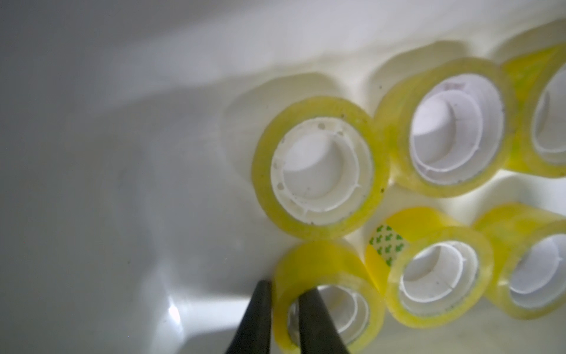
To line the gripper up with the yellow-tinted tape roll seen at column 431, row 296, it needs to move 6.7 centimeters right.
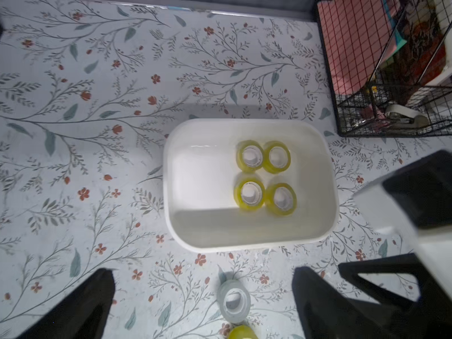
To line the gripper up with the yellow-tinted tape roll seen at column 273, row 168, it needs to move 12.2 centimeters right.
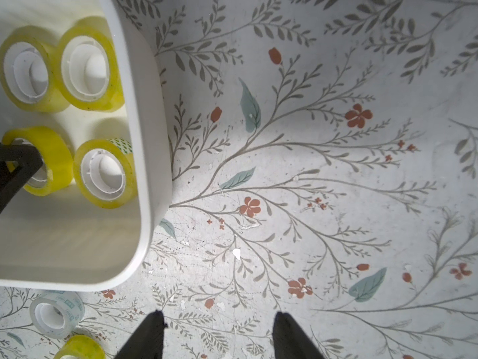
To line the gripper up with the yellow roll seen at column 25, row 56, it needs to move 14.0 centimeters left.
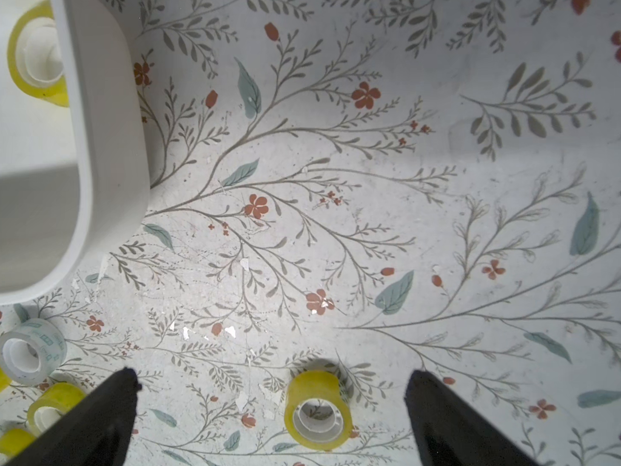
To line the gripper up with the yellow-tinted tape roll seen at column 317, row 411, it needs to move 3.1 centimeters right.
